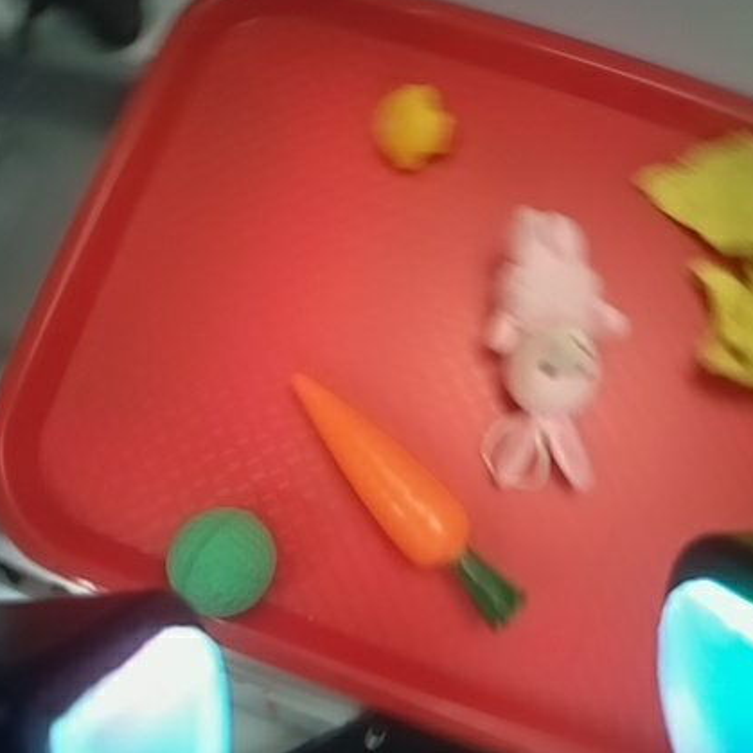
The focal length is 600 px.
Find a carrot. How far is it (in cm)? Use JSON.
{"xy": [408, 500], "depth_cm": 22.3}
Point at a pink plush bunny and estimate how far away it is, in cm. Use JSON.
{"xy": [552, 315], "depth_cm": 23.2}
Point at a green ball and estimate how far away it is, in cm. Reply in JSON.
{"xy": [220, 559], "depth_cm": 21.3}
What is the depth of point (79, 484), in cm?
24.9
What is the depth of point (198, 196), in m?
0.27
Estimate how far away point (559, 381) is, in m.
0.23
